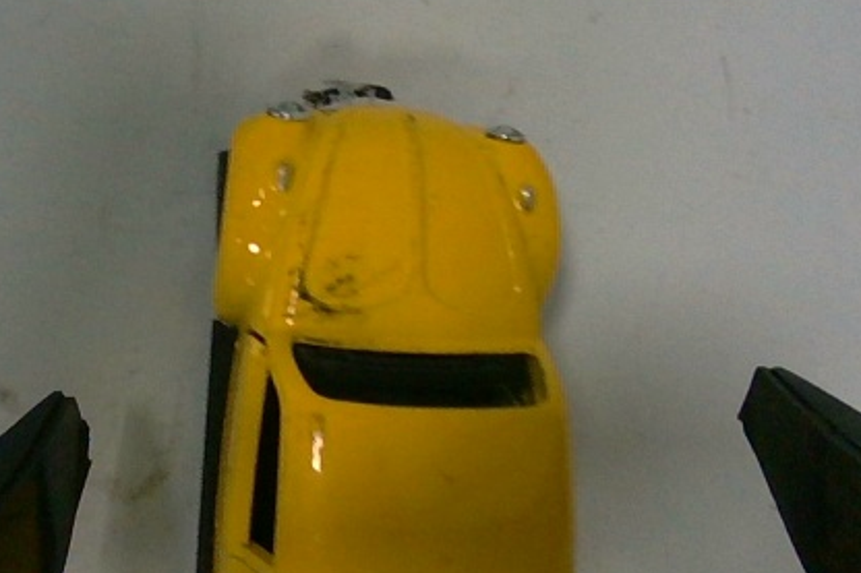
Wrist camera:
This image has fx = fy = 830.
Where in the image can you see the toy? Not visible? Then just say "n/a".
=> (386, 456)
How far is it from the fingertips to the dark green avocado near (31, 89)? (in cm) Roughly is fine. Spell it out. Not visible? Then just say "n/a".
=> n/a
